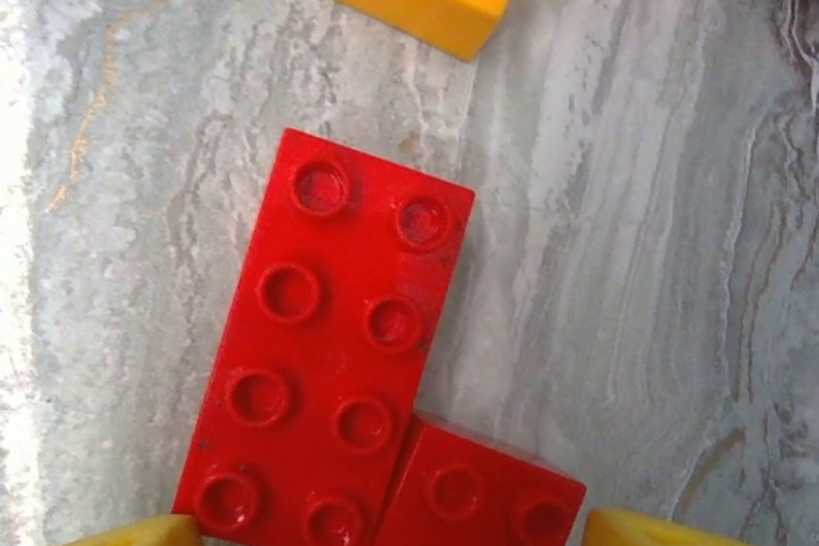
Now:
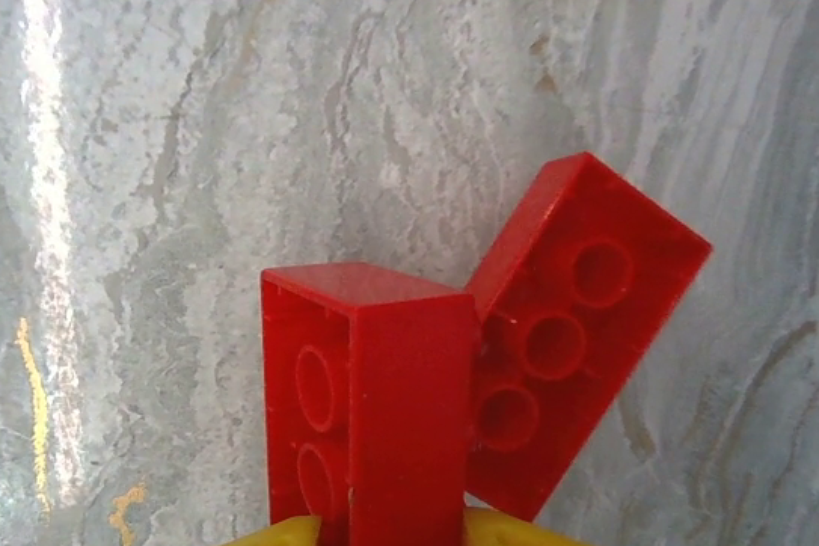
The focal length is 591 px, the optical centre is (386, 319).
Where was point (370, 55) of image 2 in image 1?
[218, 159]
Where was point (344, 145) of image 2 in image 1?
[191, 258]
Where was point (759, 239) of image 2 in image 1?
[671, 340]
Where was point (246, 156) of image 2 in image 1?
[77, 274]
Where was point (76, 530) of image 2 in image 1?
out of view
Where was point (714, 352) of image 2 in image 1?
[633, 469]
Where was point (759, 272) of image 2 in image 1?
[675, 377]
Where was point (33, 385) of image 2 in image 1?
out of view
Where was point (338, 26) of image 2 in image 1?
[180, 130]
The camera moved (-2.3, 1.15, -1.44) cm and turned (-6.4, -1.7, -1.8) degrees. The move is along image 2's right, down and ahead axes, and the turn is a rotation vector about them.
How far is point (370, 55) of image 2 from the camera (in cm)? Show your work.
In image 1: (218, 159)
Lens distortion: small
With the camera's turn undone = (218, 159) rotated by (6.4, 1.7, 1.8) degrees = (237, 82)
Parallax in x = 237 - 370 = -133 px
Pixels from centre = 237 - 386 = -149 px
Depth = (focal length * move right - pixels from centre * move ahead) / parallax = (591 * (-2.3) - (-149) * (-1.44)) / (-133) = (-1359.3 - 214.56) / (-133) = -1573.86 / (-133) = 11.8 cm
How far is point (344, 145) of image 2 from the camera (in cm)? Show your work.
In image 1: (191, 258)
Lens distortion: small
With the camera's turn undone = (191, 258) rotated by (6.4, 1.7, 1.8) degrees = (210, 185)
Parallax in x = 210 - 344 = -134 px
Pixels from centre = 210 - 386 = -176 px
Depth = (focal length * move right - pixels from centre * move ahead) / parallax = (591 * (-2.3) - (-176) * (-1.44)) / (-134) = (-1359.3 - 253.44) / (-134) = -1612.74 / (-134) = 12.0 cm
